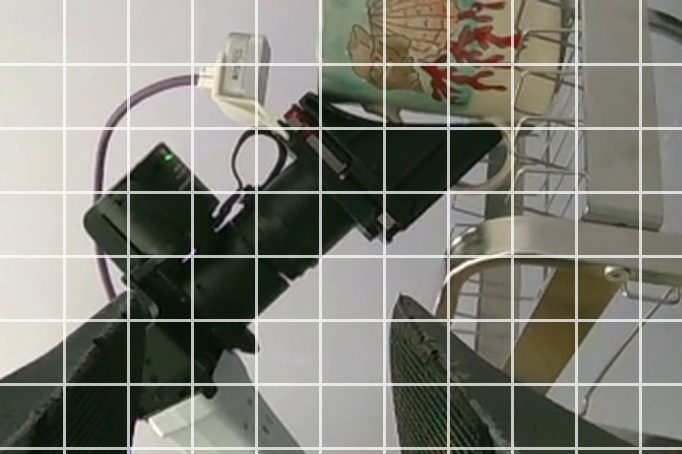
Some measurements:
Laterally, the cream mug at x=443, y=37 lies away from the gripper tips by 9.7 centimeters to the right.
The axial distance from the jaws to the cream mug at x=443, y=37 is 29.7 centimeters.
